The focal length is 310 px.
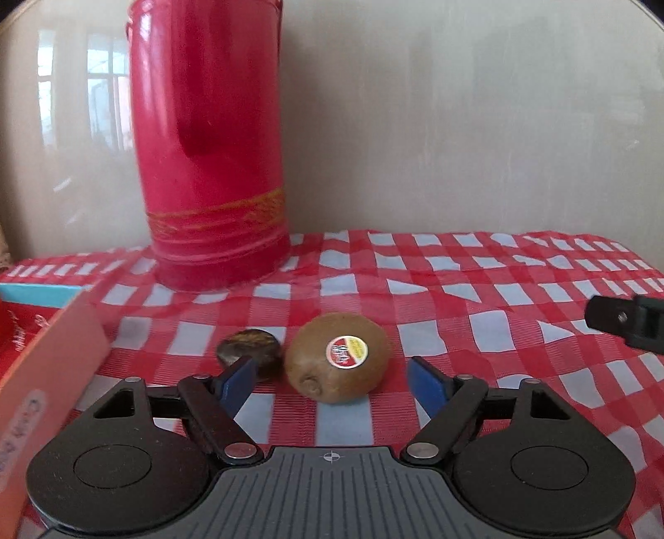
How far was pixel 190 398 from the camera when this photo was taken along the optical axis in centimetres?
8.3

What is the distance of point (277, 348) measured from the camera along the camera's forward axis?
179 mm

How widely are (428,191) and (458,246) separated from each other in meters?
0.086

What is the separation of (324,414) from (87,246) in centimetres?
49.2

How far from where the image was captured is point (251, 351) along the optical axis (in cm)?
17.0

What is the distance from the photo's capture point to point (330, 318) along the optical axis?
170 mm

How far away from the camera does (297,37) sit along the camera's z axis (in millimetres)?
277

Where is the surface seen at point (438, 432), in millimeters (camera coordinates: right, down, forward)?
(26, 36, 67)

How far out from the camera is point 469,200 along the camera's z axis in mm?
380

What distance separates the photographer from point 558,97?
0.294 meters

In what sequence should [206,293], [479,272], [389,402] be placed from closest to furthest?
[389,402] → [206,293] → [479,272]

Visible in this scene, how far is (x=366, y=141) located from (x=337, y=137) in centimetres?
3.6

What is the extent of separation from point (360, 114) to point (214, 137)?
0.198m

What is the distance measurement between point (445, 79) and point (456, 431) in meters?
0.391

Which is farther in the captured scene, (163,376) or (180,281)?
(180,281)

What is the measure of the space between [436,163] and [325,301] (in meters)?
0.245

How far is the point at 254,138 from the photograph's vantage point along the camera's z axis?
9.12 inches

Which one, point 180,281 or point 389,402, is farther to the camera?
point 180,281

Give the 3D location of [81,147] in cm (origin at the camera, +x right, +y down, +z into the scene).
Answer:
(-38.0, -21.1, 32.1)

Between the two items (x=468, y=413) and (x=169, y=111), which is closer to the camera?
(x=468, y=413)

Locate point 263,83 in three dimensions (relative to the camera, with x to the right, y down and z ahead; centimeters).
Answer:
(-5.7, -17.0, 21.5)

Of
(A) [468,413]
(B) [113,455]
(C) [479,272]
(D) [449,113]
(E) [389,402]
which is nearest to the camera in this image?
(B) [113,455]

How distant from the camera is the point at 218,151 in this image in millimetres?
213
